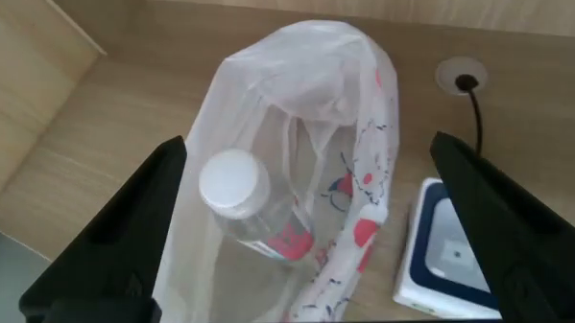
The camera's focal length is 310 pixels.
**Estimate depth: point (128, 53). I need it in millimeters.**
551 millimeters, roughly.

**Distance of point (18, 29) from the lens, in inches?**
Around 17.2 inches.

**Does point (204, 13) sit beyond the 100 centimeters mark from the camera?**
No

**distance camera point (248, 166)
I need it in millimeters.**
About 199 millimeters.

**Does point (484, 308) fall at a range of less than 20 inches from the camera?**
Yes

